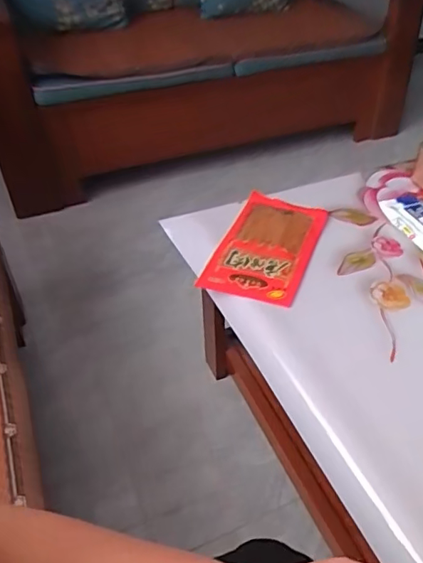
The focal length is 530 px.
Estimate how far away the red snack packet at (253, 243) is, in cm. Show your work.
Opposite edges: (281, 200), (241, 297)
Physical size ≈ 18.7 cm
Size in pixels = √((281 - 241)² + (297 - 200)²) = 105 px
Depth = focal length · physical size / size in pixels = 530 · 18.7 / 105 = 94.4 cm
